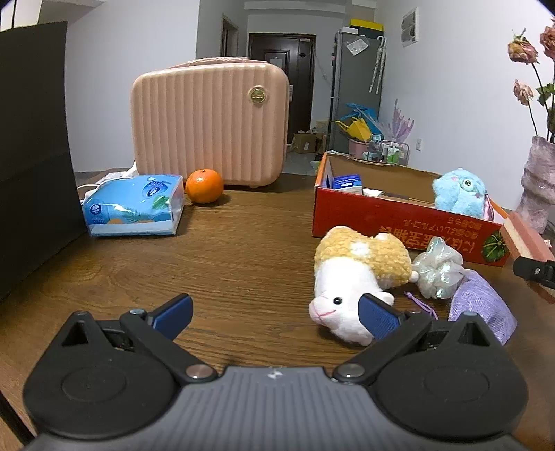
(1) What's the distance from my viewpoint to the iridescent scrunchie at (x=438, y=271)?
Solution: 8.7 inches.
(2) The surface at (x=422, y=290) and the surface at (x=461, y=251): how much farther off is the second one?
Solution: 2.6 inches.
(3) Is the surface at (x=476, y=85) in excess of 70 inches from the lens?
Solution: No.
